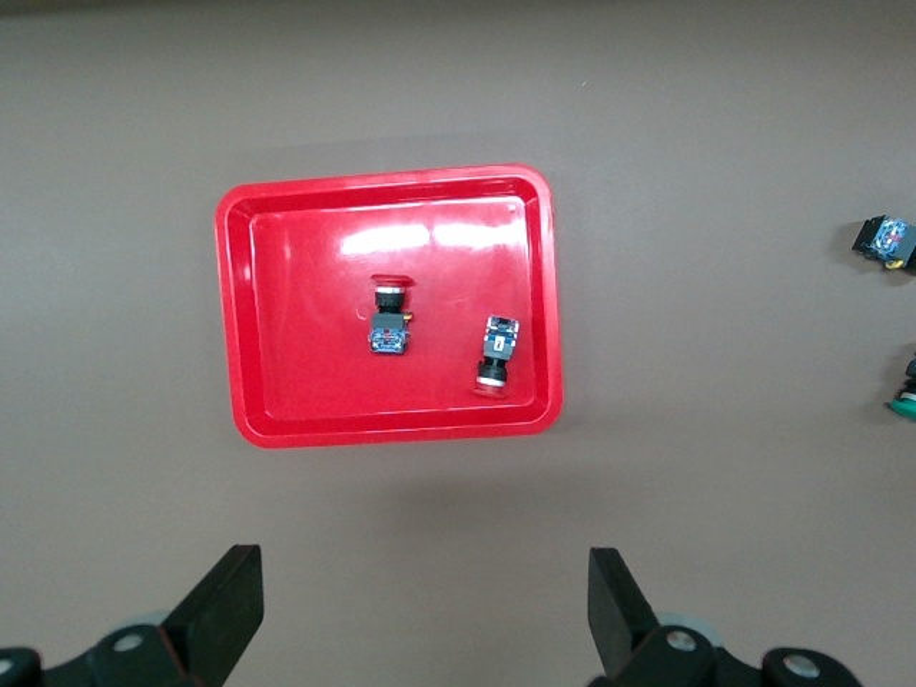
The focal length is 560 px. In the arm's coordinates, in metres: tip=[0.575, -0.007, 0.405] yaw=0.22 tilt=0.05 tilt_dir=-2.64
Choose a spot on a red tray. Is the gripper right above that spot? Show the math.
Red tray: at (465, 229)
Spot straight below the gripper: (473, 368)
Offset right in the image ≈ -0.004 m
Offset up in the image ≈ 0.141 m
Image right, in the arm's axes = (cos(yaw), sin(yaw)) = (cos(0.22), sin(0.22)) = (0.976, 0.218)
Image up, in the arm's axes = (-sin(yaw), cos(yaw)) = (-0.218, 0.976)
Move = offset right × image right + offset up × image up = -0.004 × (0.976, 0.218) + 0.141 × (-0.218, 0.976) = (-0.035, 0.137) m
Goal = tip + move = (0.575, -0.007) + (-0.035, 0.137) = (0.540, 0.130) m
Distance to move = √((-0.035)² + 0.137²) = 0.141 m
Lined up (within 0.02 m)? 0.141 ≥ 0.02, so no
